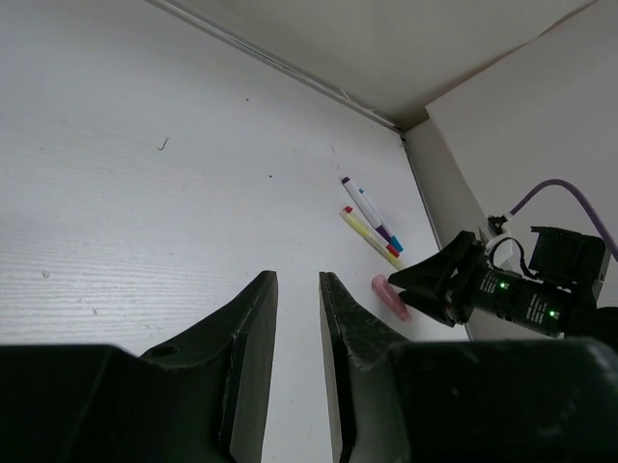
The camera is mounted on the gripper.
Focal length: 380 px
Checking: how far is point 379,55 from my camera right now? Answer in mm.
656 mm
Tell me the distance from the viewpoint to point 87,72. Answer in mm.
344 mm
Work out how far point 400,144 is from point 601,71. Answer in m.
0.36 m
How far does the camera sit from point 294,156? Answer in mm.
521 mm
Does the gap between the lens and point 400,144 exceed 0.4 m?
yes
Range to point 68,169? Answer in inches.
12 in
